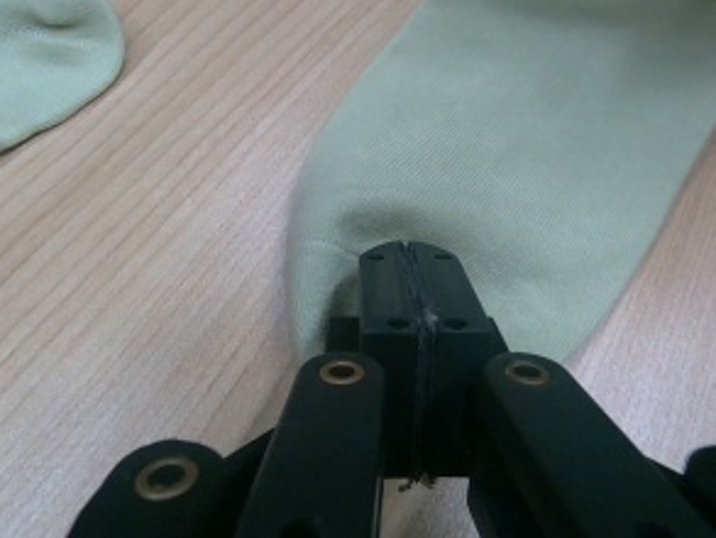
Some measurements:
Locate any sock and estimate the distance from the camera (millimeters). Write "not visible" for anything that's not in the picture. (521,138), 126 mm
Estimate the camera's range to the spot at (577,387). 67 mm
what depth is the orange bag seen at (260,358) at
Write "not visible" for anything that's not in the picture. not visible
